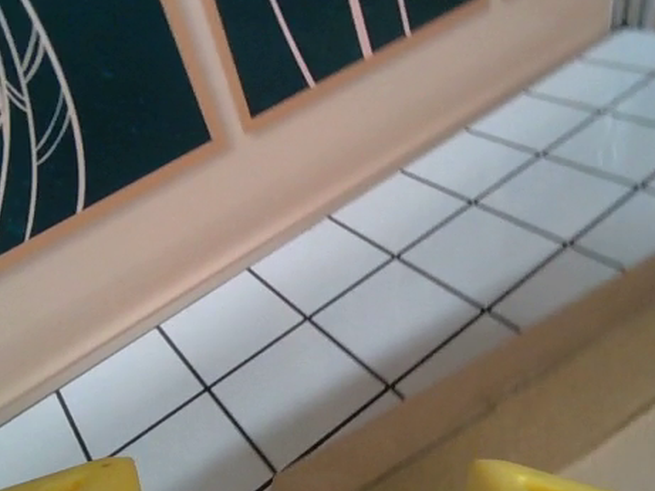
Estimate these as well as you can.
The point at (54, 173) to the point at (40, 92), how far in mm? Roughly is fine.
About 61 mm.

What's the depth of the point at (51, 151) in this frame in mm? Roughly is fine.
About 424 mm.

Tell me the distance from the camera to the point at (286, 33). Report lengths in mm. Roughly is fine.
About 511 mm.

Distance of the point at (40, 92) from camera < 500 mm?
Yes.

